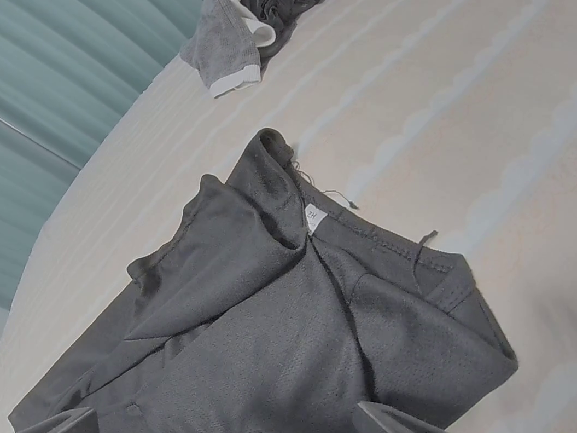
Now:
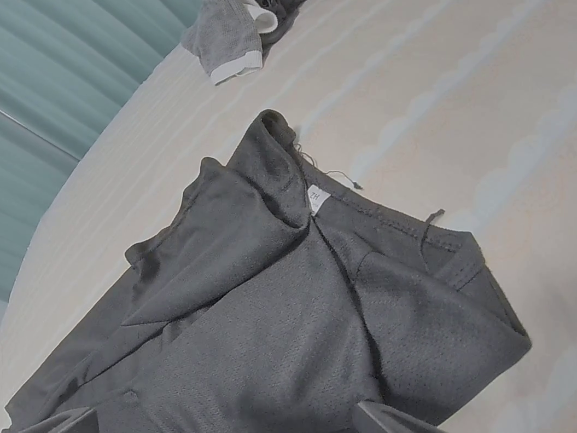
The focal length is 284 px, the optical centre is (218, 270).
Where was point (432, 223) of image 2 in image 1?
[425, 244]
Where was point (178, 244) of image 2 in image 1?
[179, 260]
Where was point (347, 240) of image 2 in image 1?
[342, 261]
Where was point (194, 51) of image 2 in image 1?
[193, 63]
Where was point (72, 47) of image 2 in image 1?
[72, 57]
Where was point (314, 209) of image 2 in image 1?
[311, 229]
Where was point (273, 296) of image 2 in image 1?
[271, 316]
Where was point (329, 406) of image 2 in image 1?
[324, 423]
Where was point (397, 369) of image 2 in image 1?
[389, 388]
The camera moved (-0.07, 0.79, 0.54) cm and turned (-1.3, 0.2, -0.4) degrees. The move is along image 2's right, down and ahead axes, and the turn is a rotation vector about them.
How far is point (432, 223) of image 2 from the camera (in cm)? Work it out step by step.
In image 1: (425, 244)
Lens distortion: too large to triangulate
Depth ≈ 11.5 cm
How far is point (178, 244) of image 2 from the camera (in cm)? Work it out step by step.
In image 1: (179, 260)
Lens distortion: small
Corrected for the turn = (179, 260) rotated by (1.3, -0.2, 0.4) degrees = (178, 253)
Parallax in y = 253 - 244 = 9 px, too small to triangulate
Depth ≈ 24.3 cm
